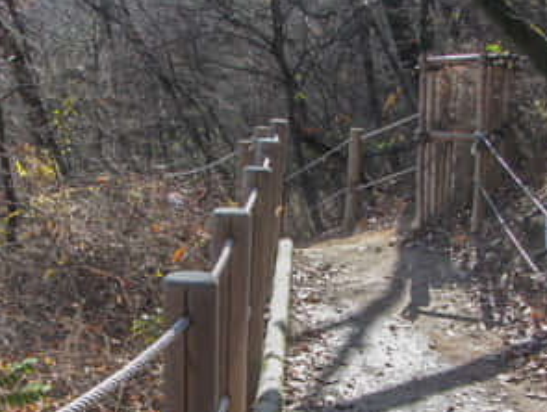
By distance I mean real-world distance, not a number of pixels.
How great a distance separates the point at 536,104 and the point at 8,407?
23.4ft

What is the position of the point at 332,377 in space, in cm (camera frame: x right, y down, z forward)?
(41, 118, 618)

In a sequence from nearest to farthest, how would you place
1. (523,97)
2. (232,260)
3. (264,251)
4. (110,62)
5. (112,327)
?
(232,260), (264,251), (112,327), (523,97), (110,62)

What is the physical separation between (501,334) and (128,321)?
2.88 m

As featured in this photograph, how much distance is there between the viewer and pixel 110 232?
7546mm

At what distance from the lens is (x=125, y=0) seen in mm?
18563

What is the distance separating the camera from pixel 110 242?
751cm

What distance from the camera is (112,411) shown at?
16.7 feet

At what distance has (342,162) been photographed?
19.4 metres

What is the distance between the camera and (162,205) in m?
8.00

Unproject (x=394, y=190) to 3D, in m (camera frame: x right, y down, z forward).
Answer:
(2.02, -0.25, 15.46)

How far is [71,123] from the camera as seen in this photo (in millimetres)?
13848

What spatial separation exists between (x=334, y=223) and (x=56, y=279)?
1059 centimetres

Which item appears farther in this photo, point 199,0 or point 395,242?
point 199,0

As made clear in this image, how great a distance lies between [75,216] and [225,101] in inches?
472

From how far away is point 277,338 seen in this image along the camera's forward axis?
6381 mm

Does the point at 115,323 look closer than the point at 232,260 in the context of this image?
No

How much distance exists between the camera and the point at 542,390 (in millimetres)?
5900

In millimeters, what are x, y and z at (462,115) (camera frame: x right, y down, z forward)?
(2156, -1017, 10663)

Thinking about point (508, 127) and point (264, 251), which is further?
point (508, 127)

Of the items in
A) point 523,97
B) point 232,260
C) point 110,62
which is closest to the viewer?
point 232,260

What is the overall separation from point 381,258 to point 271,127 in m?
2.13

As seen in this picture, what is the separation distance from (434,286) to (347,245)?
2397 mm
